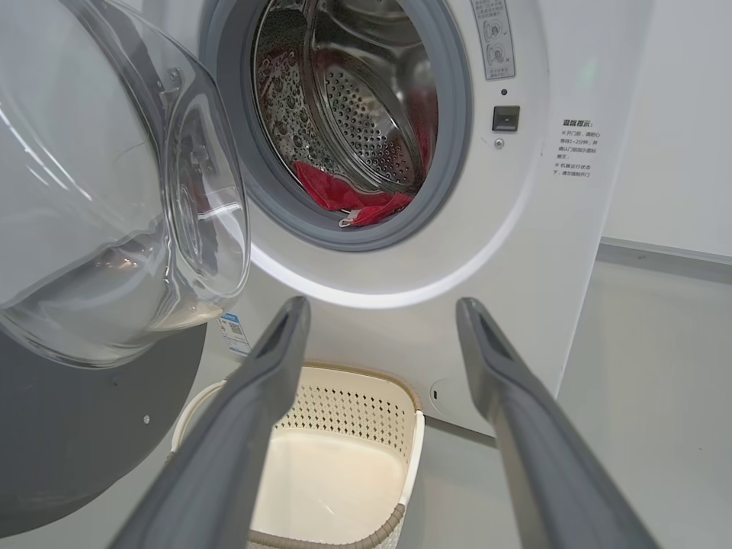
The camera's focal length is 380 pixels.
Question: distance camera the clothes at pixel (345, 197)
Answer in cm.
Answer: About 58.0 cm.

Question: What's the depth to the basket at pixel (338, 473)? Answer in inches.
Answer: About 20.2 in.

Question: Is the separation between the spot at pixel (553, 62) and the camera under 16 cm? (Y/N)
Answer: N.

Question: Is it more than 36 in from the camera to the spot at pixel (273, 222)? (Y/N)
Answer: N.

